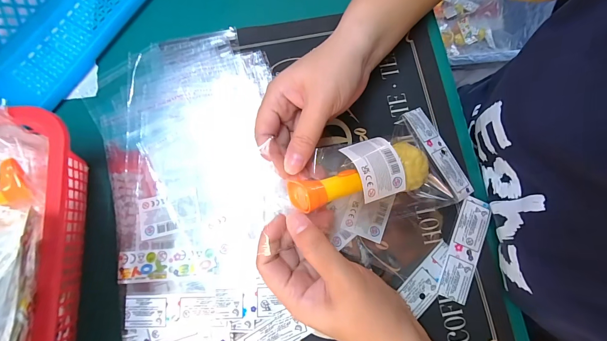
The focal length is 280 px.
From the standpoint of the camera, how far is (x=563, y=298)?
0.19m

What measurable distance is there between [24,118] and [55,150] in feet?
0.12

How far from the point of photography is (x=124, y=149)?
293 millimetres

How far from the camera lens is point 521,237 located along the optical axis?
22.2 cm

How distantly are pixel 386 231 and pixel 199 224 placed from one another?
18.0 cm

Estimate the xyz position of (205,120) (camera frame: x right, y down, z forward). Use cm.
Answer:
(-10.1, -5.1, 29.1)

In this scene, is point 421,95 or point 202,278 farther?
point 421,95

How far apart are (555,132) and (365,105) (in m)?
0.15

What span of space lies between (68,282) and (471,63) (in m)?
0.81

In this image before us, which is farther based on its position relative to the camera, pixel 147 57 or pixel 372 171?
pixel 147 57

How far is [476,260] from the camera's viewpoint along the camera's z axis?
0.866 feet

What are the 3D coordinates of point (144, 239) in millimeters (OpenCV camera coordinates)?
(-153, 66, 272)

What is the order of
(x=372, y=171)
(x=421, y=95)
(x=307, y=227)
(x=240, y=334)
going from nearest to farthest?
(x=307, y=227) → (x=372, y=171) → (x=240, y=334) → (x=421, y=95)

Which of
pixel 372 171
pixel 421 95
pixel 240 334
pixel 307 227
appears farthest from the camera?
pixel 421 95

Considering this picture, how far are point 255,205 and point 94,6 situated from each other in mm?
300

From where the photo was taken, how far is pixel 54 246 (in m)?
0.22

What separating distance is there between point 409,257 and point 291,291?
0.407 feet

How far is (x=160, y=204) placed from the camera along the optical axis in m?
0.28

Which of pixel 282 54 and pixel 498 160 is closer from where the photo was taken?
pixel 498 160

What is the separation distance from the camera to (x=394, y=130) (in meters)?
0.29

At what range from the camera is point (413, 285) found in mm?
259

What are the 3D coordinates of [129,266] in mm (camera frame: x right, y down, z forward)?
(-164, 91, 267)

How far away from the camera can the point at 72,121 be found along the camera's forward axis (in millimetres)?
301
